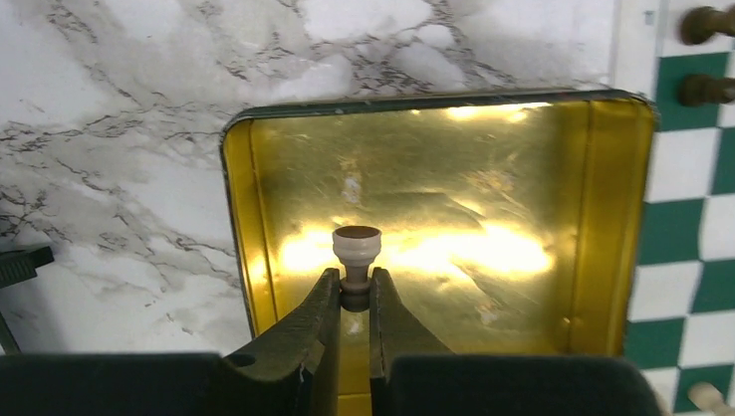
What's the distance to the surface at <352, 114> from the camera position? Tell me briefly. 8.4 in or so.
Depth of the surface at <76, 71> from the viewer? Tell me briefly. 8.2 in from the camera.
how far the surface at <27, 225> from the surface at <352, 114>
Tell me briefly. approx 7.1 in
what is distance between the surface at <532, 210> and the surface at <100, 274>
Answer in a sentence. The distance is about 9.3 in.
